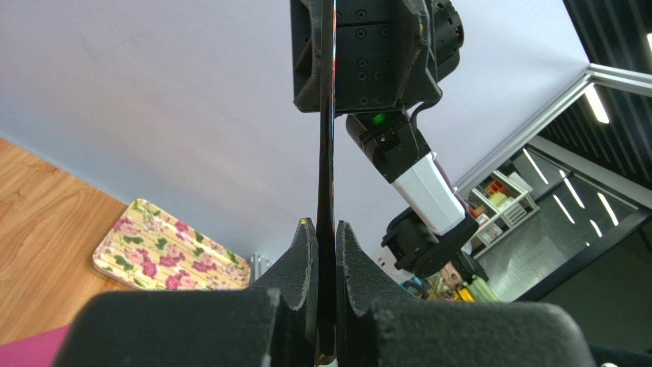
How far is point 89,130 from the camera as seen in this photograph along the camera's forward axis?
2.115 ft

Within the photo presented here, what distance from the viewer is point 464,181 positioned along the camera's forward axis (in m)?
0.888

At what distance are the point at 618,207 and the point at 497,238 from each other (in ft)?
4.351

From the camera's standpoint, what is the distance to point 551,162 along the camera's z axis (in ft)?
14.350

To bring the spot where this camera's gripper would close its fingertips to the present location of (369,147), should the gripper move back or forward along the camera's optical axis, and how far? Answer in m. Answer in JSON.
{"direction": "forward", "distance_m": 0.179}

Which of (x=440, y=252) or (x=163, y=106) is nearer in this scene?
(x=440, y=252)

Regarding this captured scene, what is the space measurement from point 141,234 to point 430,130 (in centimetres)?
66.7

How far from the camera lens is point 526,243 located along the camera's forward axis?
420.8 cm

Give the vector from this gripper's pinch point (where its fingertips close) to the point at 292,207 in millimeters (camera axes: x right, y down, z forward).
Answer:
(-96, 34, 683)

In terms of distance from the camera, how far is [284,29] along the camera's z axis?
62.9 centimetres

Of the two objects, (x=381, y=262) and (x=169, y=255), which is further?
(x=169, y=255)

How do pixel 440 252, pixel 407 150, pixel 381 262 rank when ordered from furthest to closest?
1. pixel 381 262
2. pixel 440 252
3. pixel 407 150

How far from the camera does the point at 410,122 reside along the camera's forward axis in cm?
32.4

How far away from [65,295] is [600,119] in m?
4.411

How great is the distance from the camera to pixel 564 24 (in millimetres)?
726

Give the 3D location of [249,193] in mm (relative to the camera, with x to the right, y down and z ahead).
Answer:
(-192, 16, 788)

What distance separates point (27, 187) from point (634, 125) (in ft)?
14.013

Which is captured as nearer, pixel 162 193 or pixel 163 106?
pixel 163 106

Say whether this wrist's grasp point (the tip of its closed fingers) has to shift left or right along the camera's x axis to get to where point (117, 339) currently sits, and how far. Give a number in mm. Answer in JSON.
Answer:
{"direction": "left", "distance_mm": 19}

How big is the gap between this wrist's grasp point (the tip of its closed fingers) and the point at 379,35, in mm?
120

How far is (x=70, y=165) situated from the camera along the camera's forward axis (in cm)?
66.7

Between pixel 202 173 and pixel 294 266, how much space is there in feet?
2.314

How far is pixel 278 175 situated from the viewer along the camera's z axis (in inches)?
30.73

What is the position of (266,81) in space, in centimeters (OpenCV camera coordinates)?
(-13.0, -21.3, 67.0)

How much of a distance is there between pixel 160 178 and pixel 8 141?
248 millimetres

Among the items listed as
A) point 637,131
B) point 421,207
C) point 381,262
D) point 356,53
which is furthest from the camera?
point 637,131

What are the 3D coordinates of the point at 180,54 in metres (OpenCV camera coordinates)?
(-0.282, -0.247, 0.615)
